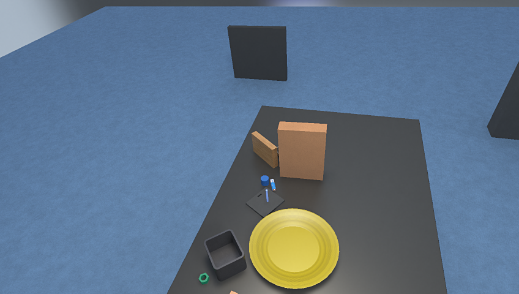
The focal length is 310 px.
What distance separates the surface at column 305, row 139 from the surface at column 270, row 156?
approx. 7.7in
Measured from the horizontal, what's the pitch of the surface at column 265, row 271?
approx. 22°
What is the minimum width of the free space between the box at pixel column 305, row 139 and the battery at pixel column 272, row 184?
approx. 1.3in
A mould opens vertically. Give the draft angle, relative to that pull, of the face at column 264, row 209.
approx. 90°
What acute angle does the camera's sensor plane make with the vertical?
approx. 40°
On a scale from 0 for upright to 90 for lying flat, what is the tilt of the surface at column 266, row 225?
approx. 68°
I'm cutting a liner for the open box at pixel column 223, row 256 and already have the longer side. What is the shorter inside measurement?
approx. 3.2in
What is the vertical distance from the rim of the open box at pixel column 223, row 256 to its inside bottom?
approx. 2.5in
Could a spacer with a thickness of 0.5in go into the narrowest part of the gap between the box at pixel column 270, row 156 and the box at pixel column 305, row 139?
yes
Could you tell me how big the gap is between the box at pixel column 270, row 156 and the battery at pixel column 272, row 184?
approx. 2.7in
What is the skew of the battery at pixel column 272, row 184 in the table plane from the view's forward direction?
approx. 4°
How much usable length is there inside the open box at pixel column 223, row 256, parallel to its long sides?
approx. 3.7in
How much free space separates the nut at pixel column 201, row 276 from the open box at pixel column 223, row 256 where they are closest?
approx. 0.8in
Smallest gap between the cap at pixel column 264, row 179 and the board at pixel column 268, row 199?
approx. 0.4in
